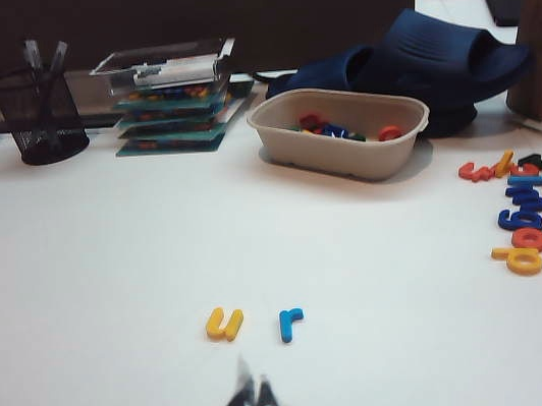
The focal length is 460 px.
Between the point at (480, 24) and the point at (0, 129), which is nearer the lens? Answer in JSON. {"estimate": "point at (0, 129)"}
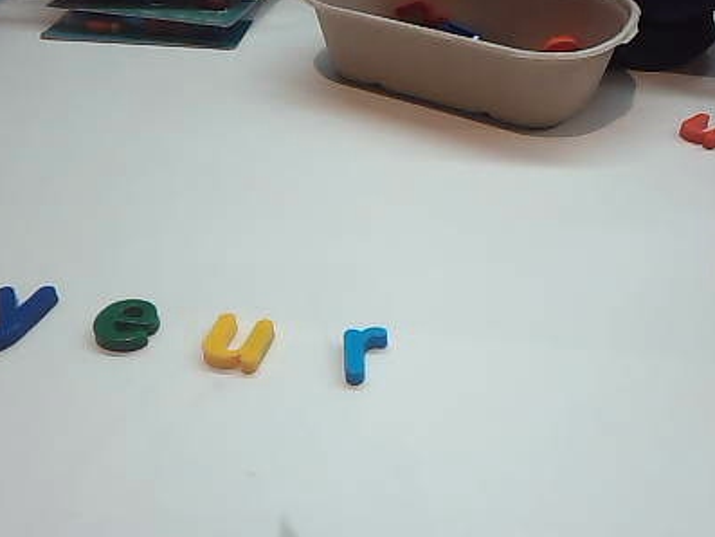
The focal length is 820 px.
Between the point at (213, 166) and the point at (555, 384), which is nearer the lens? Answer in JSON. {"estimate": "point at (555, 384)"}
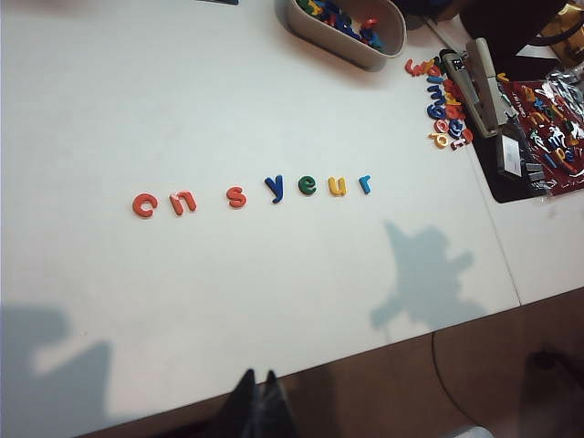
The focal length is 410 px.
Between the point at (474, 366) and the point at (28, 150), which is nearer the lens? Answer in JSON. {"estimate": "point at (28, 150)"}
